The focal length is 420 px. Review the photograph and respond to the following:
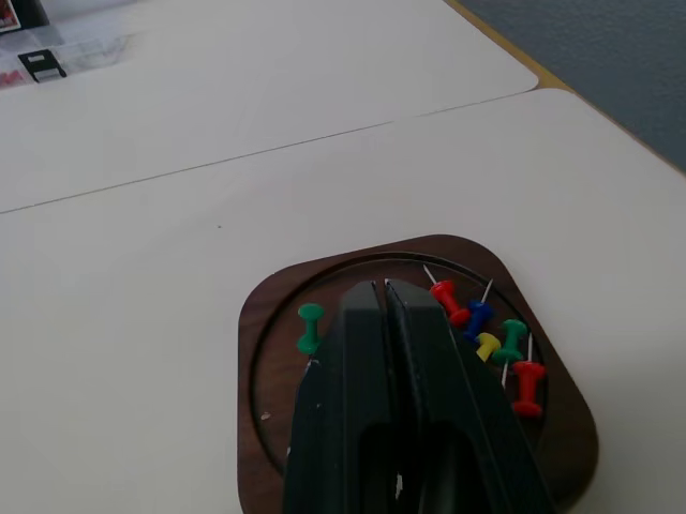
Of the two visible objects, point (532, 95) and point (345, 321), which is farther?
point (532, 95)

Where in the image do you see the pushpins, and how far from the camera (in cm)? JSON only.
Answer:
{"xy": [488, 337], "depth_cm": 14.2}

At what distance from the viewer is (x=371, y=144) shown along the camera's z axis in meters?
0.240

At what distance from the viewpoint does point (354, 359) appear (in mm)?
66

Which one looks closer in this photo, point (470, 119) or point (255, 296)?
point (255, 296)

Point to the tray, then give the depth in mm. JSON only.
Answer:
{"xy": [269, 322], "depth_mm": 154}

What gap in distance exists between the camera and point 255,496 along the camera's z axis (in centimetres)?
11.6

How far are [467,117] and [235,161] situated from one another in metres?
0.139

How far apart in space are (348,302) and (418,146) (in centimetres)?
17.6

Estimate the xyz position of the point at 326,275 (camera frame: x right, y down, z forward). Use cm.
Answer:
(-0.4, 0.7, 16.4)

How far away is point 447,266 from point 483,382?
106 mm

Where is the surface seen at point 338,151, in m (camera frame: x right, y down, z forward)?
(0.000, -0.060, 0.239)

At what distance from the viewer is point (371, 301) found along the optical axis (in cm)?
7.9

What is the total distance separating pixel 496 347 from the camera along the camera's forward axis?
0.141 m

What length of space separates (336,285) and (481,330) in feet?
0.181

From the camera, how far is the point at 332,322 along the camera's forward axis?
75 millimetres

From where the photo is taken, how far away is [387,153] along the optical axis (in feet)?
0.761

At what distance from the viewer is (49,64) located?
38.0 cm

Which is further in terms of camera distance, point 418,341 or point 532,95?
point 532,95
